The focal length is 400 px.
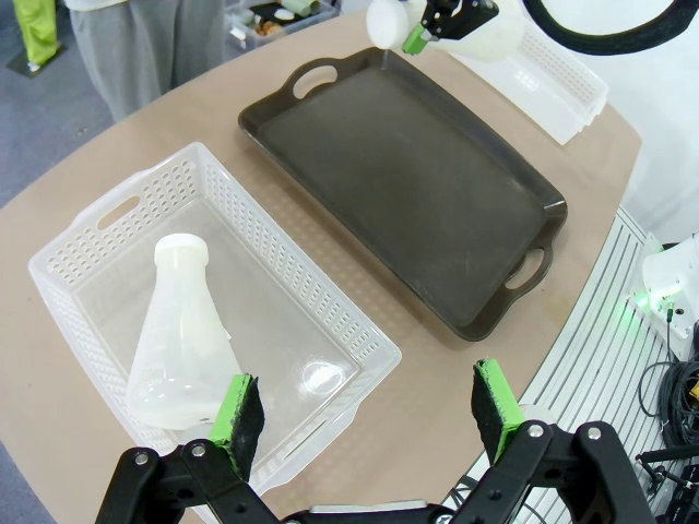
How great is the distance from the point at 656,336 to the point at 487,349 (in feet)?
1.856

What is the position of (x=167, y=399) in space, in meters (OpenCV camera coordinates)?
(-0.133, 0.097, 0.258)

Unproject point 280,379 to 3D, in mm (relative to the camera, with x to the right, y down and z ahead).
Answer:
(-66, 109, 367)

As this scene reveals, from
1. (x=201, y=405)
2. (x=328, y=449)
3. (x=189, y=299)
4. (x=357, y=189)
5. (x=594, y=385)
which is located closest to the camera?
(x=201, y=405)

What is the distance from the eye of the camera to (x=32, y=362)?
31.1 cm

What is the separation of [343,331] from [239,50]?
6.260 feet

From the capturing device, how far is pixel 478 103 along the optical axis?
588 millimetres

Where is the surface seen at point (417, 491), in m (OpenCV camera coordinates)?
(0.070, 0.226, 0.349)

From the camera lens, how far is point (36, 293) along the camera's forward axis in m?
0.339

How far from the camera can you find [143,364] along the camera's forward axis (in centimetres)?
27.2

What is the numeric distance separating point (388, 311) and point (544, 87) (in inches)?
17.92

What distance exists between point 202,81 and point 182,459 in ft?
1.764

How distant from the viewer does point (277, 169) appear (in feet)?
1.505

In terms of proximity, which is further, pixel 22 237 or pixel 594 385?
pixel 594 385

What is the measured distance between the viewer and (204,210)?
41.6 cm

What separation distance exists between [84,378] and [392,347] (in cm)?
30.4

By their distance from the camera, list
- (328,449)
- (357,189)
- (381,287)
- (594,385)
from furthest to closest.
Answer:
(594,385), (357,189), (381,287), (328,449)

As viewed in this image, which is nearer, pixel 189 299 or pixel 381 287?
pixel 189 299

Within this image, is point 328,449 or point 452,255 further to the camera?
point 452,255

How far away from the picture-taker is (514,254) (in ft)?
1.569

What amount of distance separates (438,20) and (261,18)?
6.158ft

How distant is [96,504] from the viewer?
0.277 meters

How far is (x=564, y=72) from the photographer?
25.64 inches
